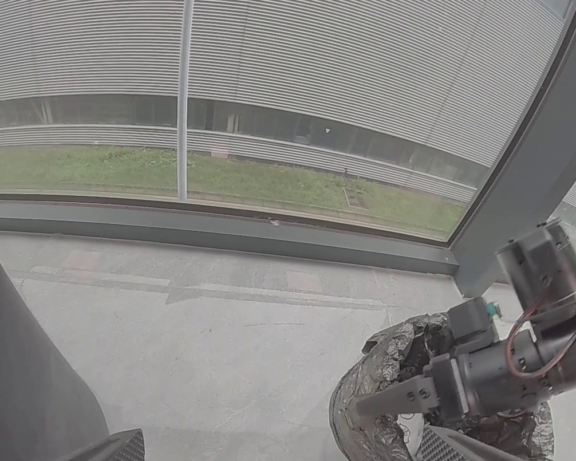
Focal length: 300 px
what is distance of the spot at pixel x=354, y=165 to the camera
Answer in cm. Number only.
65.9
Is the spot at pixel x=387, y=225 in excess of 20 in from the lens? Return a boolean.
true
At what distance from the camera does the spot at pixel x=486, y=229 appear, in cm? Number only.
68.5
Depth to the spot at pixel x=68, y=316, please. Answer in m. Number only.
0.441
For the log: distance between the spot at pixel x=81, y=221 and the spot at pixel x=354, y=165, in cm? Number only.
61.3
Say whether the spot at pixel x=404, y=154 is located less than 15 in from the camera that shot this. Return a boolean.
false
